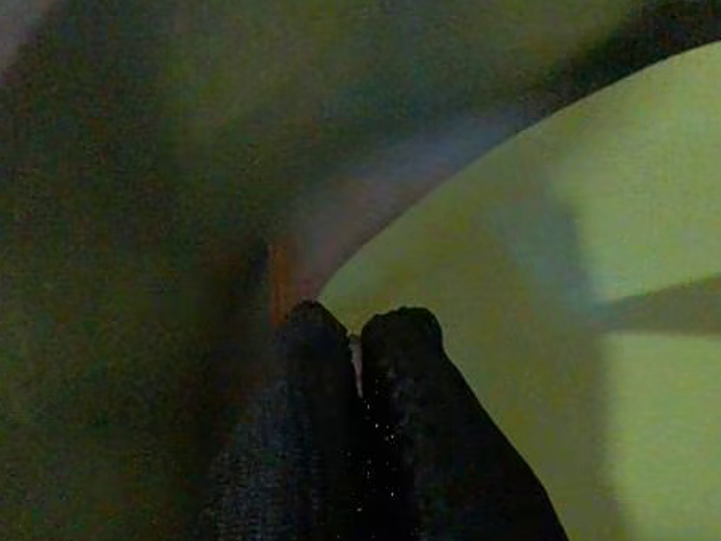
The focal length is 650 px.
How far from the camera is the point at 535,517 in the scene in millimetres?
62

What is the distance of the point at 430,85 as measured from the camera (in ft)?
0.949

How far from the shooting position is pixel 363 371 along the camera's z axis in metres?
0.088

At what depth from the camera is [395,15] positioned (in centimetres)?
26.9

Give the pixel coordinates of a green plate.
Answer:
(631, 393)

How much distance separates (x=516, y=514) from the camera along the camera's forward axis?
0.061 m

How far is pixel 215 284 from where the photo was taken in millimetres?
251

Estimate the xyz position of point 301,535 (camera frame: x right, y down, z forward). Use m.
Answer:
(-0.005, 0.024, 0.057)

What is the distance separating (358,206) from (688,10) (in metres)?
0.163

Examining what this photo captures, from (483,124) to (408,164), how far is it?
0.129 feet

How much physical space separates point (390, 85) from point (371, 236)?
0.218ft

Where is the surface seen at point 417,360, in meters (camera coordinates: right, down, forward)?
(0.007, 0.011, 0.080)

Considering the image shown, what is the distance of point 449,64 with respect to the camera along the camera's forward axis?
0.286m

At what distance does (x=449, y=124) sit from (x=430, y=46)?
3.7cm

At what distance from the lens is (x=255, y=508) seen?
0.060 metres
